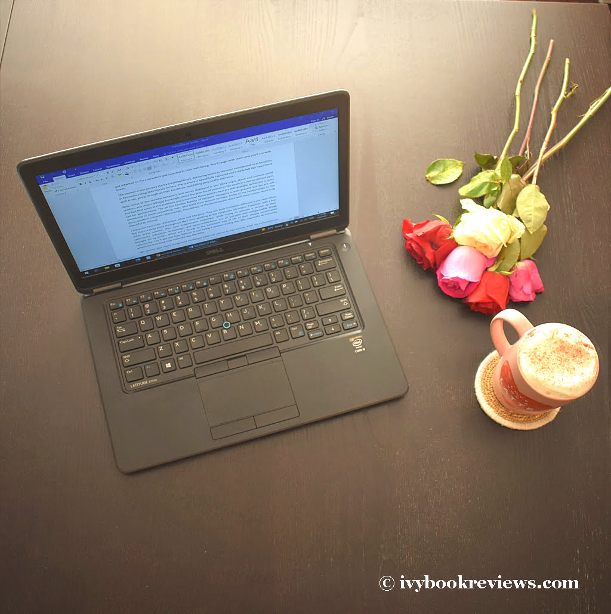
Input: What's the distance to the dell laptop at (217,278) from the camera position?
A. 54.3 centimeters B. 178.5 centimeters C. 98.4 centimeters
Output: C
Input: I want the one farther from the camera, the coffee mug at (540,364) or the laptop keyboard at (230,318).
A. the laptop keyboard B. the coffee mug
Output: A
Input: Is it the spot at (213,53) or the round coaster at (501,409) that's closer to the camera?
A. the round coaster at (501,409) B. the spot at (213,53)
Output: A
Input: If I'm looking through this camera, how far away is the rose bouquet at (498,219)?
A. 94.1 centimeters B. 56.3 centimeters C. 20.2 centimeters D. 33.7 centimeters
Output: A
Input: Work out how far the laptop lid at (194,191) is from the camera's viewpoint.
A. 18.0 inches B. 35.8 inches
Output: B
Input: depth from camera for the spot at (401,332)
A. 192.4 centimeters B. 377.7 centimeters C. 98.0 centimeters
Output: C
